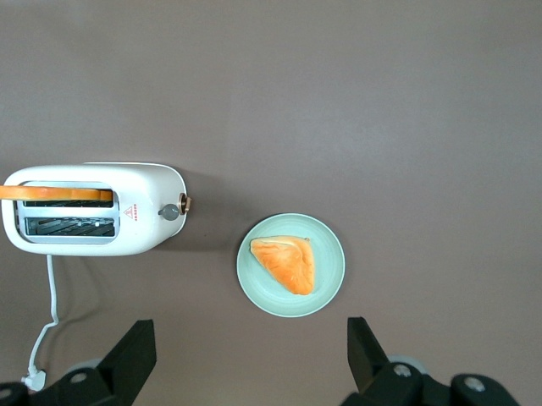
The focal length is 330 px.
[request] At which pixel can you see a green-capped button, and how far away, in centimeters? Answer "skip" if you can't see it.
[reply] skip
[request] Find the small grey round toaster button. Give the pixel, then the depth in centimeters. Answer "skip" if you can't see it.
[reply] 169,212, 46.8 cm
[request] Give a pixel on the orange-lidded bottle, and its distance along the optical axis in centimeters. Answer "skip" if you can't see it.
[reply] skip
